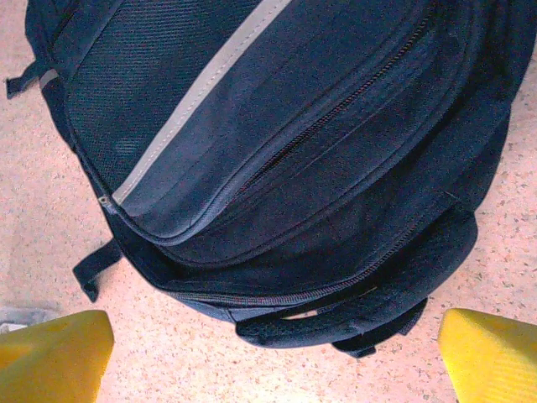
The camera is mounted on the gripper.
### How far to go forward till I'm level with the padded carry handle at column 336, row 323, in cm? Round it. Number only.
6

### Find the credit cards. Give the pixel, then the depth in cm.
can't see any credit cards

